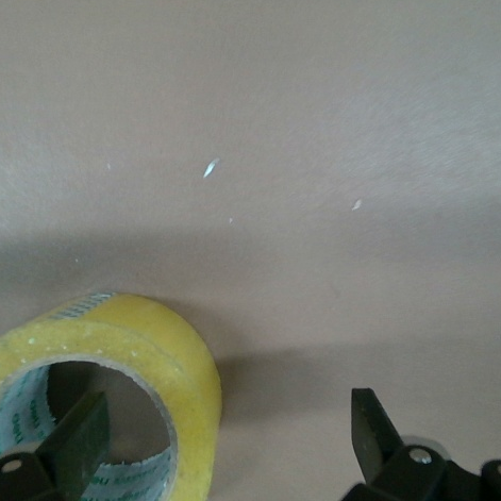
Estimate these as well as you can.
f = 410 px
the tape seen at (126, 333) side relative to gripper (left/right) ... left
